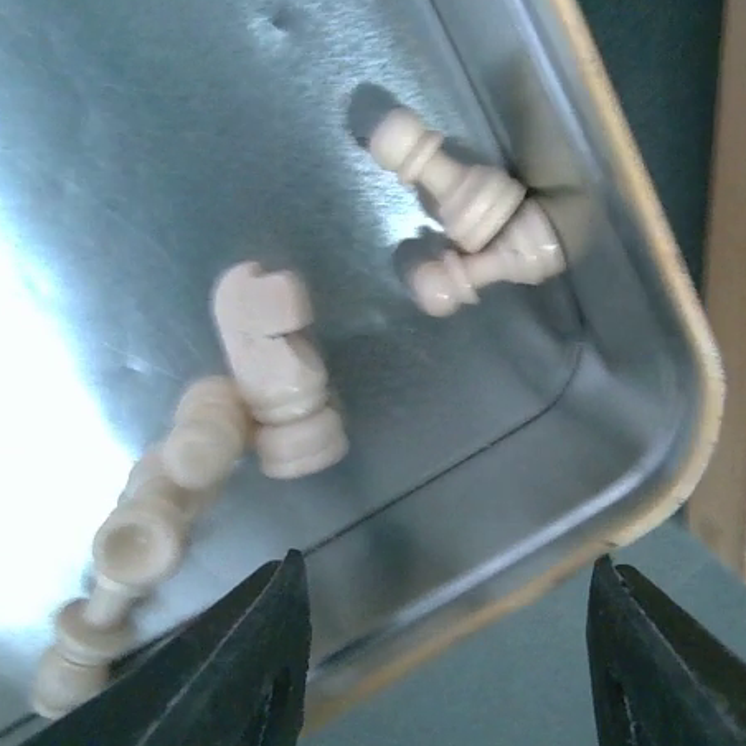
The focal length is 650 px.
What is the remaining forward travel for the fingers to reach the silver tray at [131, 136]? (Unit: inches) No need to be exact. 2 inches
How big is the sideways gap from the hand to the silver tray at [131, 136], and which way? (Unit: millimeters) Left by 59 millimeters
